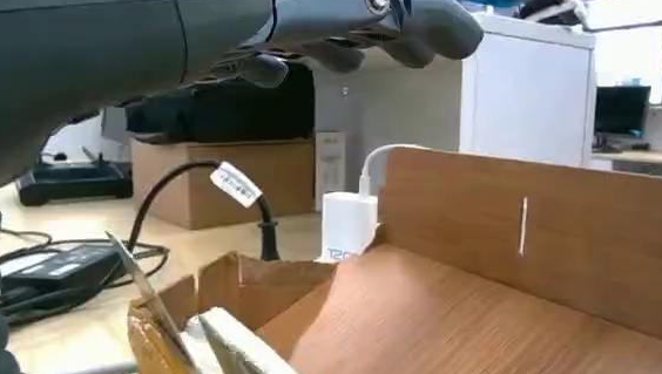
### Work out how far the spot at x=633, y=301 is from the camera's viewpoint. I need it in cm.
19.5cm

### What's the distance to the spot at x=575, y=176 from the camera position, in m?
0.210m

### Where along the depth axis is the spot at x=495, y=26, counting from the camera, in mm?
439mm

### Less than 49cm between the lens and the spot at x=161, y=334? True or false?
true

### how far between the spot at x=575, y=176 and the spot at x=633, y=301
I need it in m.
0.055m

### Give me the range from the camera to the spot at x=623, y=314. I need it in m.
0.198m

